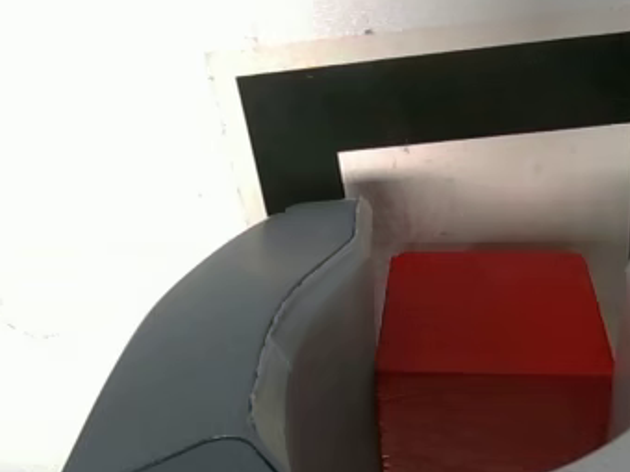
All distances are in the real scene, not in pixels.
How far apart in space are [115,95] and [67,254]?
43 millimetres

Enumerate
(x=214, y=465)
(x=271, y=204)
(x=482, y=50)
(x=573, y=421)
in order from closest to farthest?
(x=214, y=465)
(x=573, y=421)
(x=482, y=50)
(x=271, y=204)

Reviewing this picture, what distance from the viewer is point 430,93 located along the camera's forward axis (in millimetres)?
146

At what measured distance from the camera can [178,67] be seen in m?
0.151

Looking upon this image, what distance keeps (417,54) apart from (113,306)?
3.79 inches

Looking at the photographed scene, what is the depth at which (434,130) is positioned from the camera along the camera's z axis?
0.490 feet

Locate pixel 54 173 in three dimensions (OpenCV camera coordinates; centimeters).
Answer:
(-5.8, -1.4, 16.7)

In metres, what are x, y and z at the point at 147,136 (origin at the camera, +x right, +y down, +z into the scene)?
(-0.036, -0.021, 0.159)

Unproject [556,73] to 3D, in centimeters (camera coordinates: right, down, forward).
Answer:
(4.8, -3.2, 14.0)

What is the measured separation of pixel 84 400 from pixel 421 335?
4.38 inches

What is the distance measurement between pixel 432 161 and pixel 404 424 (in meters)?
0.056

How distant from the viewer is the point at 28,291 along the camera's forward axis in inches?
7.23

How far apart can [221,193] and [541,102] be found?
0.071 m

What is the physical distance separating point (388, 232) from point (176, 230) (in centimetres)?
4.9

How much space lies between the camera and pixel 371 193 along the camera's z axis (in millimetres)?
158

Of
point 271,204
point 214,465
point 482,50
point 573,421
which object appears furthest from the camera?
point 271,204

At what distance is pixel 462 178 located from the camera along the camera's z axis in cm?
15.4

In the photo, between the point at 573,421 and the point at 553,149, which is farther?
the point at 553,149

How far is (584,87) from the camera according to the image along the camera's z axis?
141 millimetres

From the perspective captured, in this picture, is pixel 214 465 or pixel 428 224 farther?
pixel 428 224

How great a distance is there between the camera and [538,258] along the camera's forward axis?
5.78 inches

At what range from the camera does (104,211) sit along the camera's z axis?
0.170m

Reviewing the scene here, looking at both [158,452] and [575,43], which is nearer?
[158,452]
